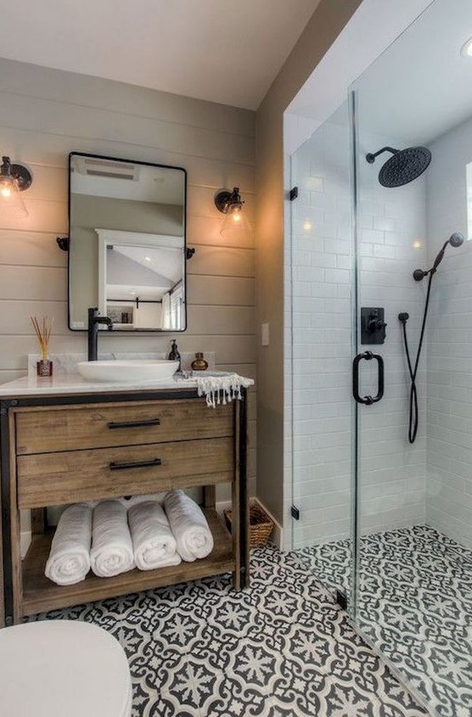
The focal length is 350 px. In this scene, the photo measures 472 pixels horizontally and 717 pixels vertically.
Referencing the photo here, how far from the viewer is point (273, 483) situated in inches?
77.4

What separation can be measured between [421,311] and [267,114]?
56.2 inches

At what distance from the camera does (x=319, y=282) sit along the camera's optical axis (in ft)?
6.13

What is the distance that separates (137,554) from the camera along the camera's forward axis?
1466 millimetres

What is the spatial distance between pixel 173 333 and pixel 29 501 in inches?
42.6

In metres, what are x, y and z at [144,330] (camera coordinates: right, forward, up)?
(-0.51, 1.96, 0.16)

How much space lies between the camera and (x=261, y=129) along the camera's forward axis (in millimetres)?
2072

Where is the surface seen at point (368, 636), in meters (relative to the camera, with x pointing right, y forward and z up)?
(0.50, 1.31, -1.05)

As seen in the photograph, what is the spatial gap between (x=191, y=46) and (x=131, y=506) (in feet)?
7.62

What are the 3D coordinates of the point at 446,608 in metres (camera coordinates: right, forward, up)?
(0.89, 1.46, -1.05)

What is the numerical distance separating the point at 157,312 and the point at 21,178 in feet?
3.04

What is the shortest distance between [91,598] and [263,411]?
1.20 metres

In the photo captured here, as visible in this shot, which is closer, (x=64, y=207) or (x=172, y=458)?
(x=172, y=458)

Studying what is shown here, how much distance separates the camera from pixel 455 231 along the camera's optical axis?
1.79 m

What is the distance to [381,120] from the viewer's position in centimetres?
176

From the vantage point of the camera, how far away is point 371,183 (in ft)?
5.85

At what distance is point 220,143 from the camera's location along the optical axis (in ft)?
6.84

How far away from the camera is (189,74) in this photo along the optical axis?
186 cm

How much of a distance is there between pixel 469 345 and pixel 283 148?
1398 millimetres

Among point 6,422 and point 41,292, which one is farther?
point 41,292

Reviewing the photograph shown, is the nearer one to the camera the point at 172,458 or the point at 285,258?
the point at 172,458
